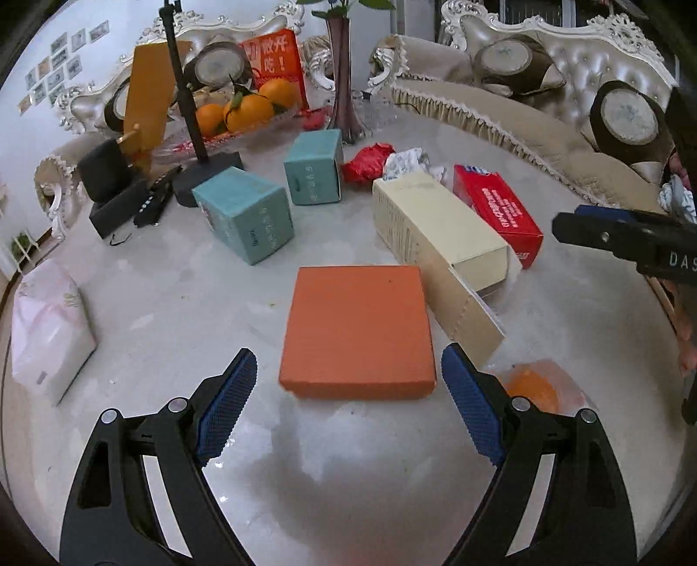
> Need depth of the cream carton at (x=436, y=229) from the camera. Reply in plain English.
In this image, the depth of the cream carton at (x=436, y=229) is roughly 0.143 m.
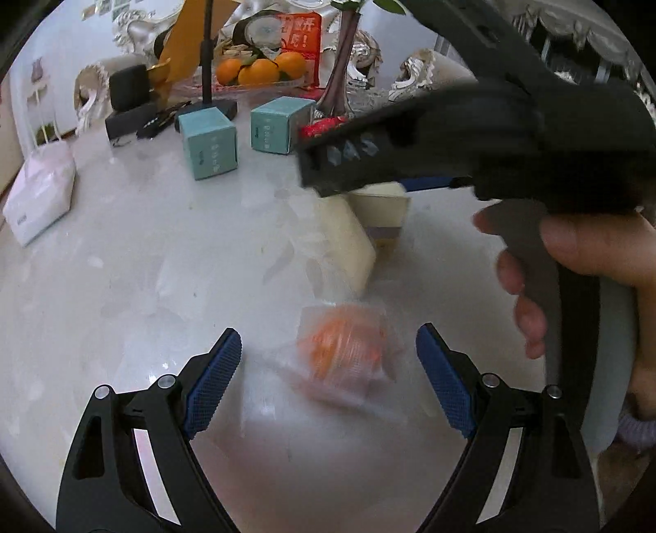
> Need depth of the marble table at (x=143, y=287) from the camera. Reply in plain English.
In this image, the depth of the marble table at (x=143, y=287) is roughly 0.132 m.
